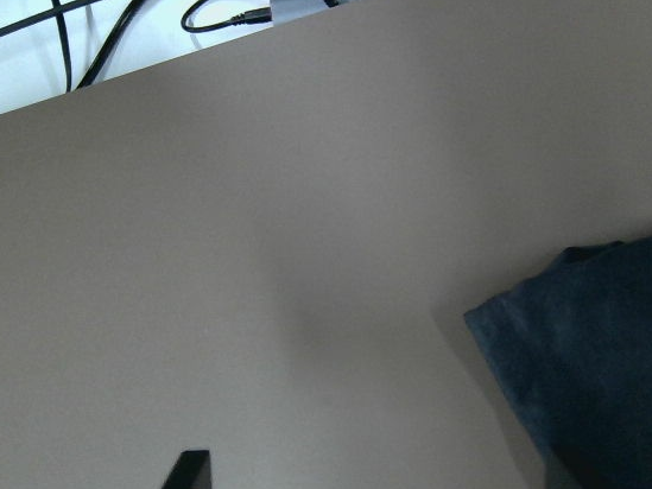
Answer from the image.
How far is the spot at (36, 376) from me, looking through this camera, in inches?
It's 10.6 inches away.

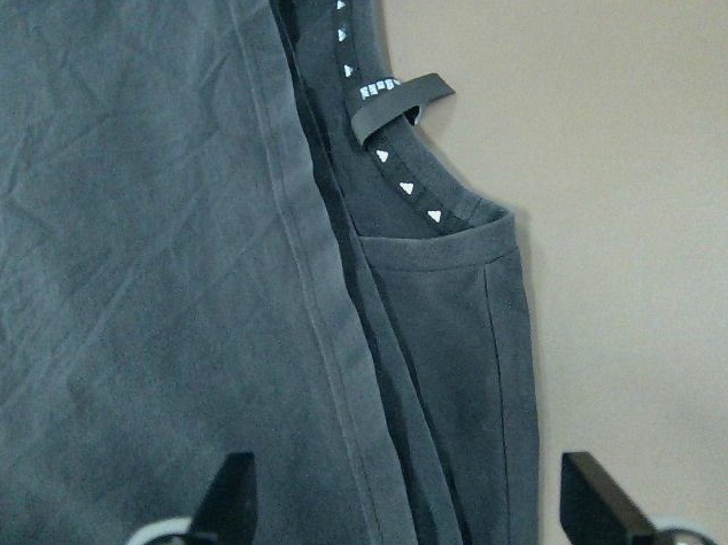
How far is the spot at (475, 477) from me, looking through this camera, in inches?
It's 8.9 inches away.

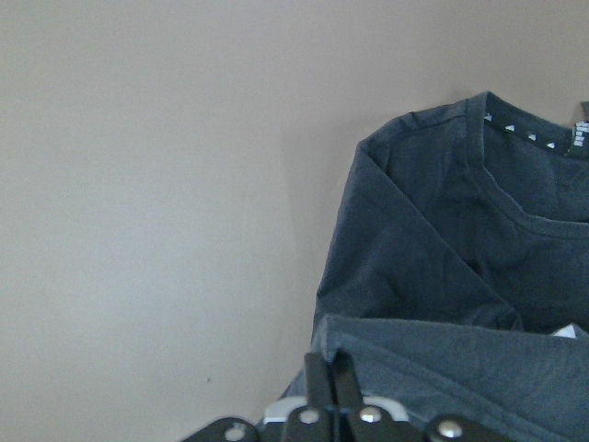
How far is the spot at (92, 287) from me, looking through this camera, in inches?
It's 14.0 inches away.

